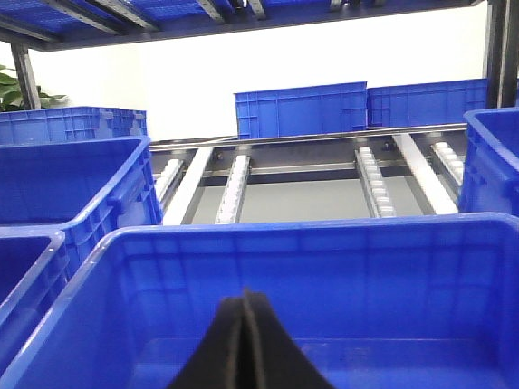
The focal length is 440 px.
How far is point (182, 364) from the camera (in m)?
0.51
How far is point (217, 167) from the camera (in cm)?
107.9
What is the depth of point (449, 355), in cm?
47.5
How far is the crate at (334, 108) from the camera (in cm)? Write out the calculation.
Physical size ≈ 37.8 cm
Edges: (237, 116), (365, 105)
Size in the image = √((365 - 237)² + (116 - 105)²) = 128 px
Depth = focal length · physical size / size in the image = 440 · 37.8 / 128 = 129.9 cm
